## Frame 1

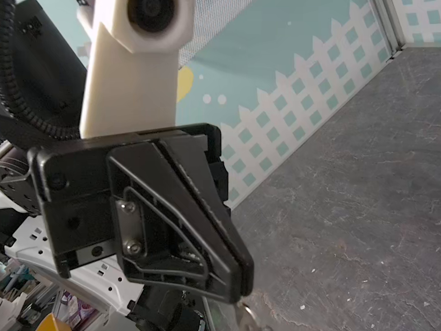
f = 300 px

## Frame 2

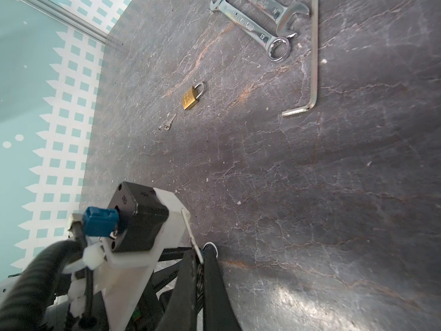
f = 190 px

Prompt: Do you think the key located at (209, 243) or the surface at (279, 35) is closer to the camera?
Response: The surface at (279, 35) is nearer the lens.

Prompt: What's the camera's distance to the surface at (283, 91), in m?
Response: Looks like 0.183 m.

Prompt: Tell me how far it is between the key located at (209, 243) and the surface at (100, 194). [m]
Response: I'd say 0.423 m.

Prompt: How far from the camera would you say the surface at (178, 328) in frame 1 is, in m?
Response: The surface at (178, 328) in frame 1 sits about 0.484 m away.

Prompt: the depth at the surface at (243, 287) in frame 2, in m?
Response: The camera is 0.187 m from the surface at (243, 287) in frame 2.

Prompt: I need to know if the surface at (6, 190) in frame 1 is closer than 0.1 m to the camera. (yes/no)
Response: no

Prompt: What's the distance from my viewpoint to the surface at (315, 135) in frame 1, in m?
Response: That's 0.738 m.

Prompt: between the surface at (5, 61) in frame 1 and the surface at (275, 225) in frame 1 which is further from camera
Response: The surface at (275, 225) in frame 1 lies farther out.

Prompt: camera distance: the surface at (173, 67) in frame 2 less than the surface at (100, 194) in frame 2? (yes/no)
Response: yes

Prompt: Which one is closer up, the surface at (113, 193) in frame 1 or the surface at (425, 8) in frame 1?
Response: That's the surface at (113, 193) in frame 1.

